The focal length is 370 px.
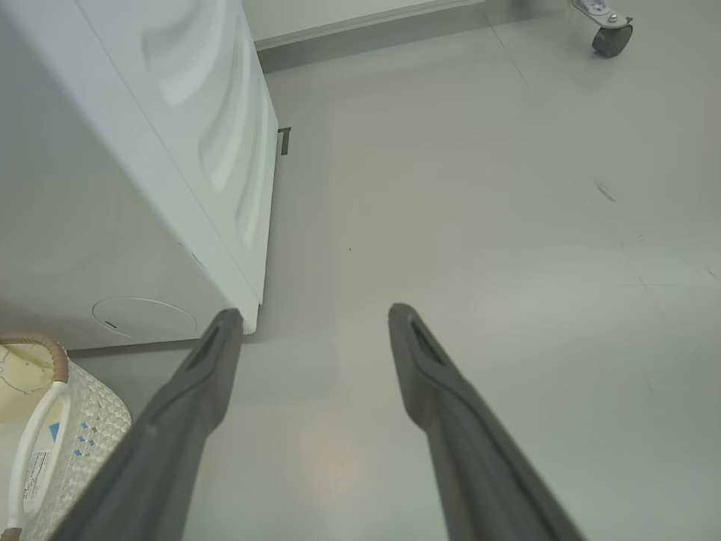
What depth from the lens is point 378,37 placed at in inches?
30.18

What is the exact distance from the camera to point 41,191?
22.1cm

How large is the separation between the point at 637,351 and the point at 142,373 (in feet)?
1.792

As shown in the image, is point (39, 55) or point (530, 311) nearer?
point (39, 55)

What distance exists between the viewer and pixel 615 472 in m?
0.340

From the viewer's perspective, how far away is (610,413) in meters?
0.367

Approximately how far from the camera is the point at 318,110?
0.674 meters

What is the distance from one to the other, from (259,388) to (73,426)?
0.587 ft

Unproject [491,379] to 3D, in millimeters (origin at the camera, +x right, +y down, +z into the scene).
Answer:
(131, 110, 393)

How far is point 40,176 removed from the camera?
0.211 meters

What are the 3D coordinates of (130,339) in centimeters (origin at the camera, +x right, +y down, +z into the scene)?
(-27.2, 8.2, 41.2)

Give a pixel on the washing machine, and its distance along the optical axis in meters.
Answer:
[61, 150], 0.199 meters

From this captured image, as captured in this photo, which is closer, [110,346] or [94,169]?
[94,169]

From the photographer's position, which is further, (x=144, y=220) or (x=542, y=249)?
(x=542, y=249)

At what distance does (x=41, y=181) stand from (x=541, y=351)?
1.492ft

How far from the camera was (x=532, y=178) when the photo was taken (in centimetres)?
53.5

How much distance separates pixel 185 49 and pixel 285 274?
0.275m

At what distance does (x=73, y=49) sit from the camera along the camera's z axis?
178mm
